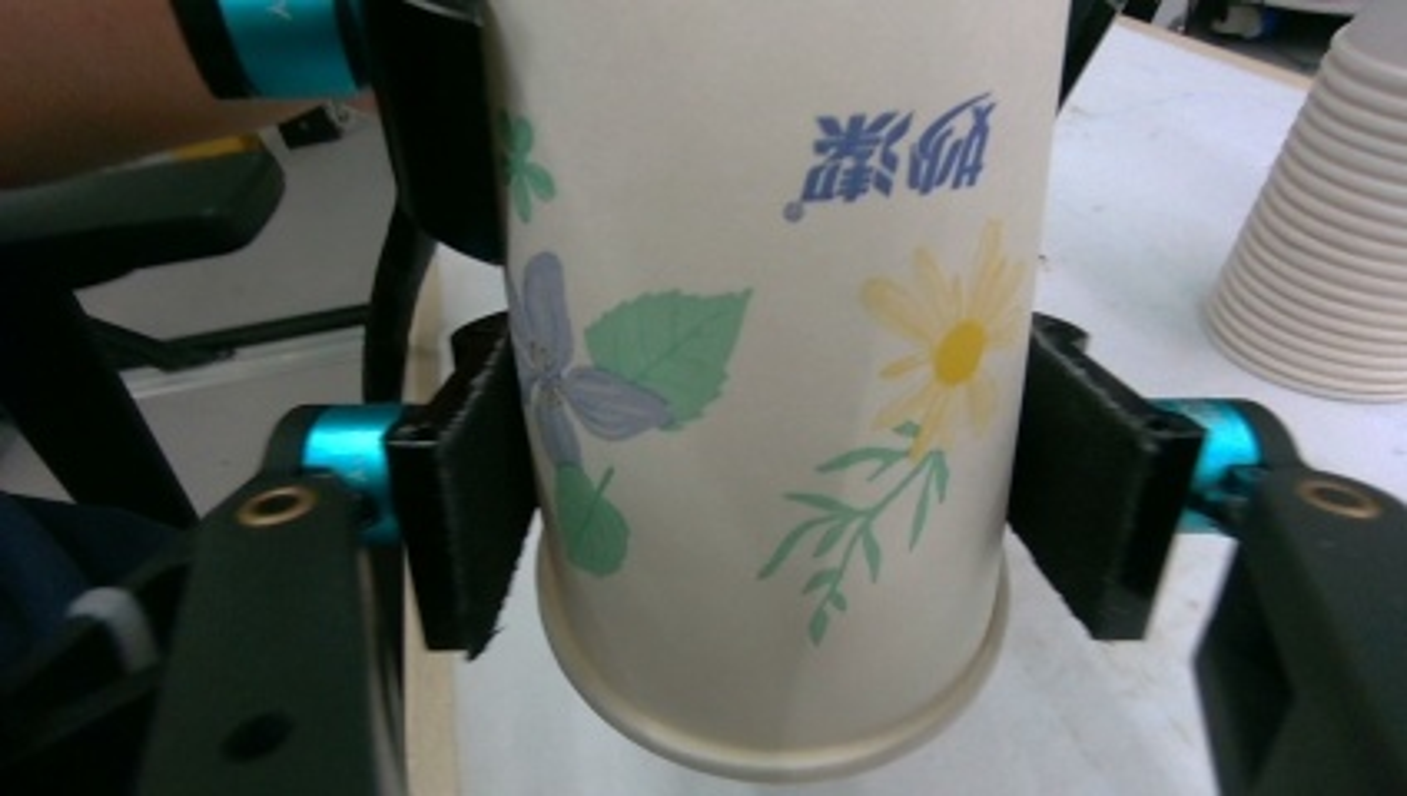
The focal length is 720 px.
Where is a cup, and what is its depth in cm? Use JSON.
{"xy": [771, 333], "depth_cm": 6.6}
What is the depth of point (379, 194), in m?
1.771
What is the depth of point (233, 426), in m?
1.207
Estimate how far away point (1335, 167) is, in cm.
21.1
